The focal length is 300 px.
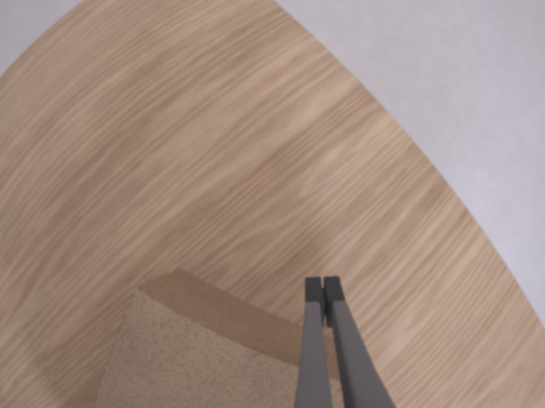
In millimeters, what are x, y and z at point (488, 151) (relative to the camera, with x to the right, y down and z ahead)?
(961, -220, 1084)

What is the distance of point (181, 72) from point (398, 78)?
1.131m

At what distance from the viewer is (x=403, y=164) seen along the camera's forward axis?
22.8cm

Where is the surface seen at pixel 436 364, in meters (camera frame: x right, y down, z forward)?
(0.140, 0.147, 0.213)

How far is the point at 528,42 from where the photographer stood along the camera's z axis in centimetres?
118.0

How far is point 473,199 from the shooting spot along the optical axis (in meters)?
1.059

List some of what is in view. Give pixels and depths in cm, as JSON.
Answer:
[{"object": "box", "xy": [200, 381], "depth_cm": 12.7}]

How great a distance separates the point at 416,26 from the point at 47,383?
1.640m

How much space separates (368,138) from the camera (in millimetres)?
229

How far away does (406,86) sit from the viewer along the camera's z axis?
3.586 feet

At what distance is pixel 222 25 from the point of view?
0.234 metres

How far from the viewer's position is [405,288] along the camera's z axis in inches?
8.61

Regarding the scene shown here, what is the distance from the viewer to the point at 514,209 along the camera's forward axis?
106.3 centimetres

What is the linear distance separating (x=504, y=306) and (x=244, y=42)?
35.1 cm

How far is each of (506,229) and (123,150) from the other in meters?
1.434
